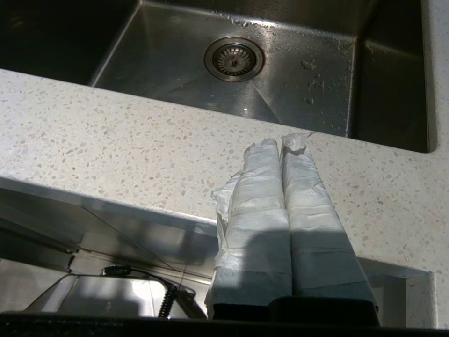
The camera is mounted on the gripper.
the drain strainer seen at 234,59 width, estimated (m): 0.114
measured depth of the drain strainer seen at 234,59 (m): 0.578
